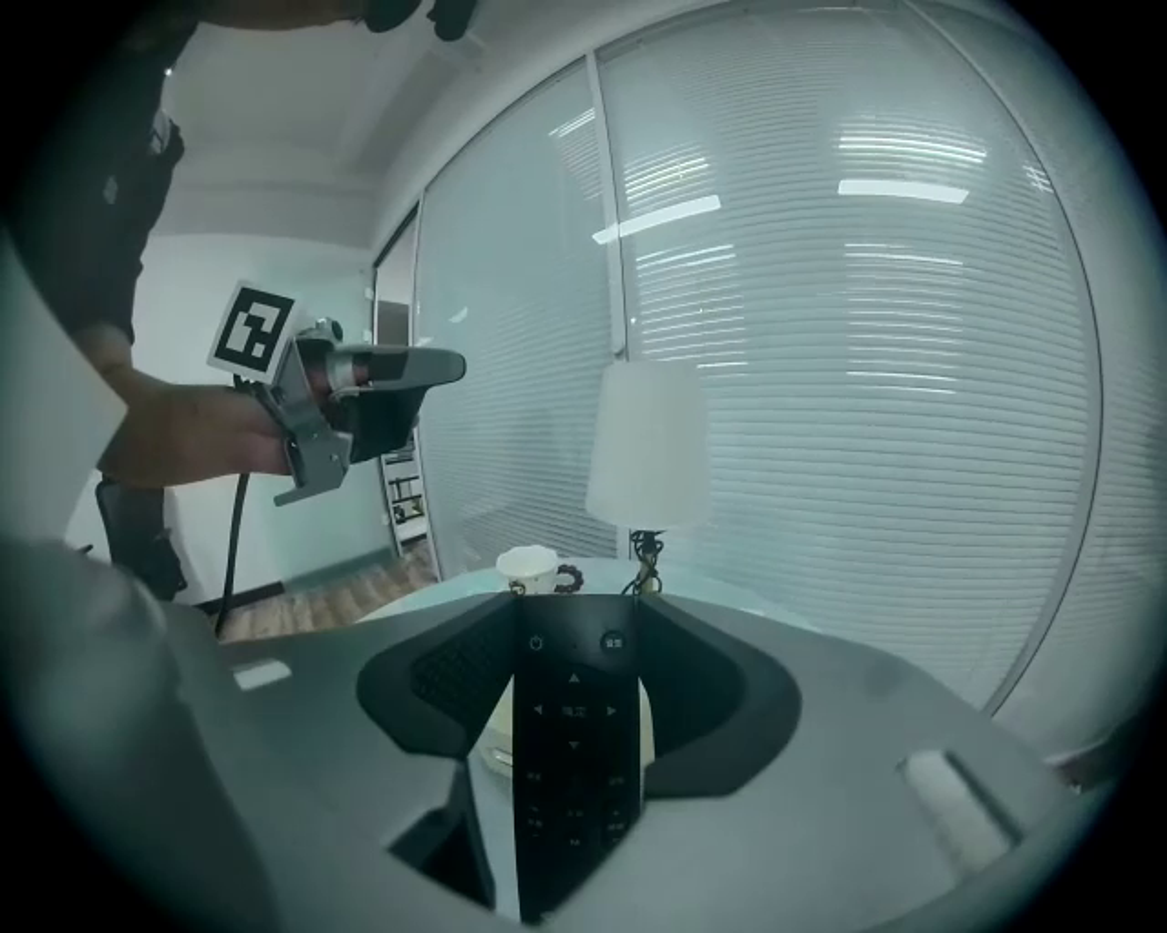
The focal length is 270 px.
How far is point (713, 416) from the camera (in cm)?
48.3
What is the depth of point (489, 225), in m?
0.733
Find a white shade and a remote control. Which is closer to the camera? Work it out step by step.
White shade: pixel (650, 454), depth ≈ 26.6 cm
Remote control: pixel (577, 687), depth ≈ 8.0 cm
Comparison: 8.0 < 26.6
Closer to the camera: remote control
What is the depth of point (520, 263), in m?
0.684
